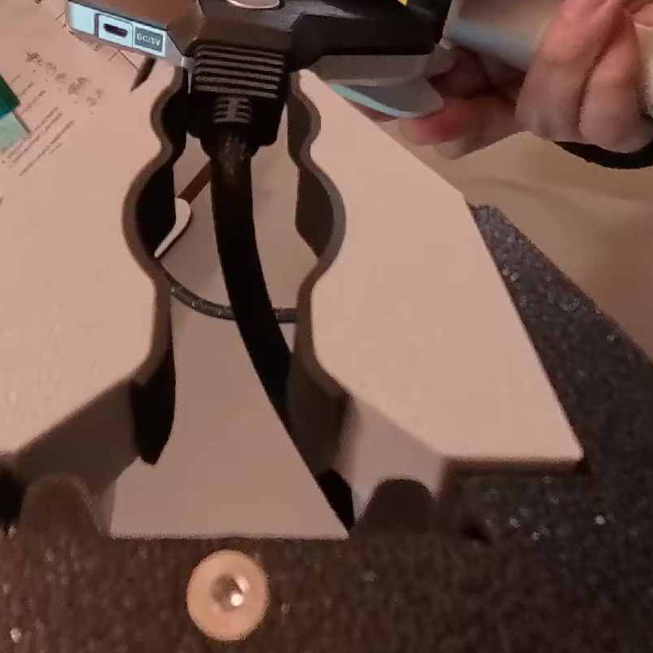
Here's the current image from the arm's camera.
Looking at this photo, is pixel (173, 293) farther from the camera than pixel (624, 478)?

Yes.

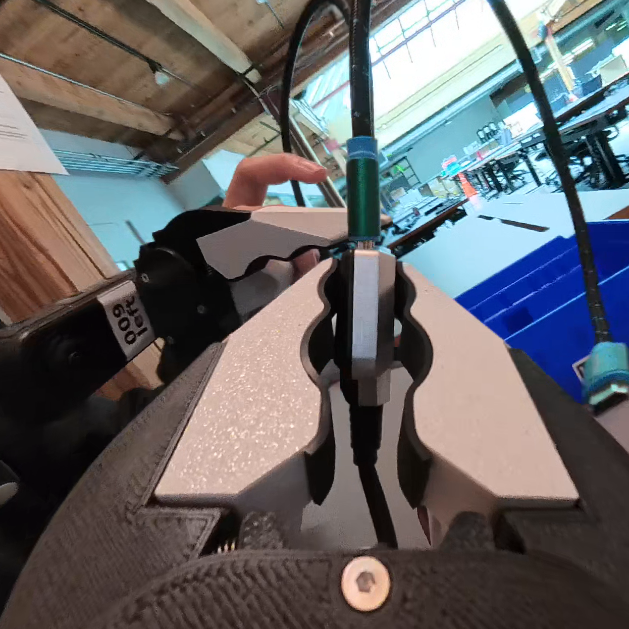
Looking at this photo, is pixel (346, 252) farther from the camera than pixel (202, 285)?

No.

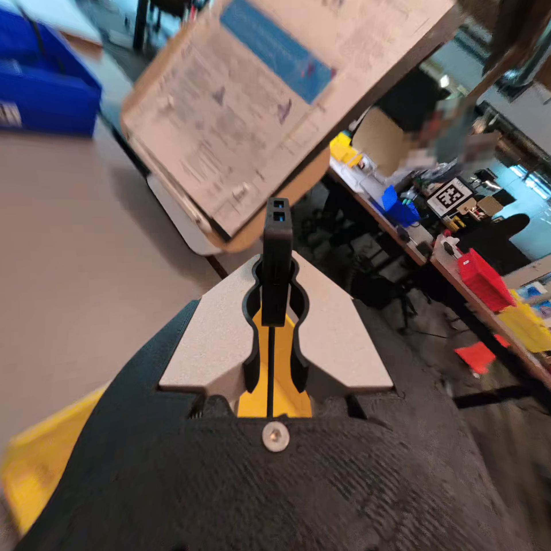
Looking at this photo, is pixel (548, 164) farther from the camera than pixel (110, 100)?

Yes.

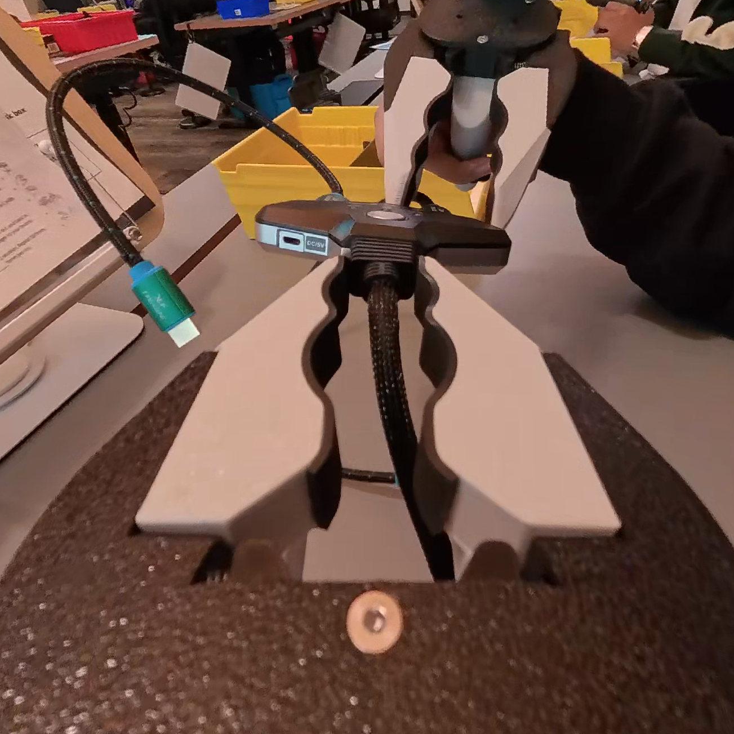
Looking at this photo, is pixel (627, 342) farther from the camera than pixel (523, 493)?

Yes.

